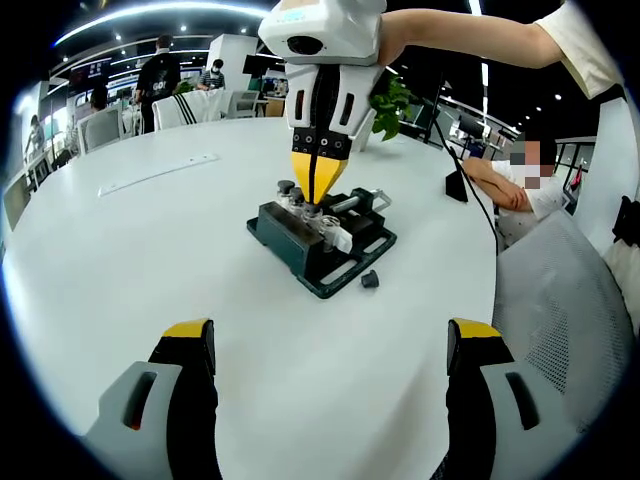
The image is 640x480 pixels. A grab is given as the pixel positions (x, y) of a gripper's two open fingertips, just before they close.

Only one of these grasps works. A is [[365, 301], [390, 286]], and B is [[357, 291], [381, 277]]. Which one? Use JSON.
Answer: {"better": "B", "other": "slips"}

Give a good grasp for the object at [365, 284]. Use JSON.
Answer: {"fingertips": [[366, 267], [371, 298]]}

